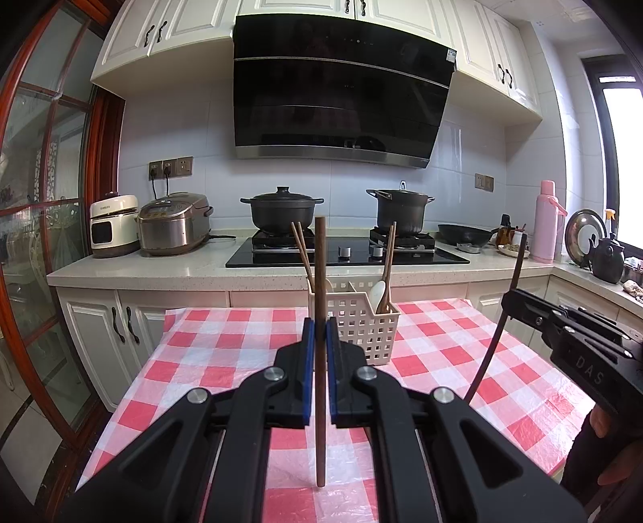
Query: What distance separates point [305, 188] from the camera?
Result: around 113.1 cm
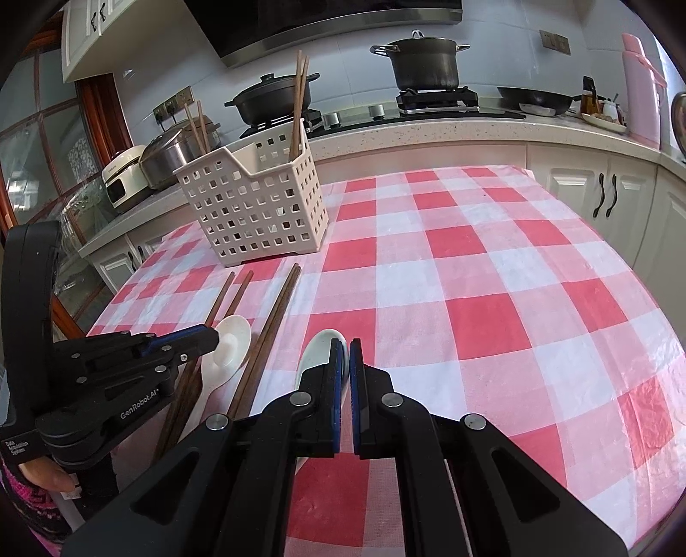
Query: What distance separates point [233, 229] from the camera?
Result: around 29.0 cm
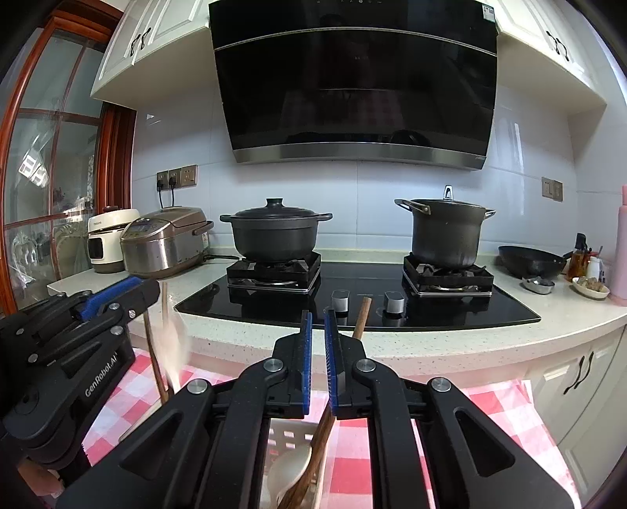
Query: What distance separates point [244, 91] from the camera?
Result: around 61.2 cm
